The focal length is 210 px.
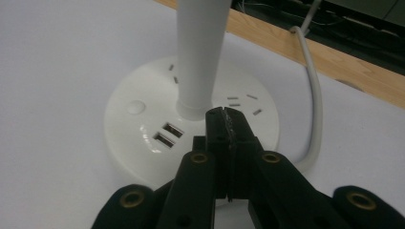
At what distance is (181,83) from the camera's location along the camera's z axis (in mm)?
117

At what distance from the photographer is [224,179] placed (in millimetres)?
79

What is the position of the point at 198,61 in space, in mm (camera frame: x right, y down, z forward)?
(-1, -25, 98)

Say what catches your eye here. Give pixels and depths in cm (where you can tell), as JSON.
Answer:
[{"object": "white cord", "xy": [317, 101]}, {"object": "stem", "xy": [198, 52], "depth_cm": 9.4}]

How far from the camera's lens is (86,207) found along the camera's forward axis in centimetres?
12.3

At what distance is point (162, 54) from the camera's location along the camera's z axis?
21.5 cm

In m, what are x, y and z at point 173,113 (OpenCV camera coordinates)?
(-0.018, -0.001, 0.134)

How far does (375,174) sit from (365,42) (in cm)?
197.3

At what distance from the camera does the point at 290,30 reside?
30.7 centimetres

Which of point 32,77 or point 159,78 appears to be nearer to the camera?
point 159,78

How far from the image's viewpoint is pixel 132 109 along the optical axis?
133mm

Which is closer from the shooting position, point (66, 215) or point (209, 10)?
point (209, 10)

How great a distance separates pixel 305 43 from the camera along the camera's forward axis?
24.1cm

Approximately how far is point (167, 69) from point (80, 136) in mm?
80

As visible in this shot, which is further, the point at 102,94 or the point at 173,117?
the point at 102,94

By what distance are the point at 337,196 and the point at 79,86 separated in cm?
19.5

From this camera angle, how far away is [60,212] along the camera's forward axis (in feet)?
0.393

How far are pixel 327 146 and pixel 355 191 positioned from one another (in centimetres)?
12.1
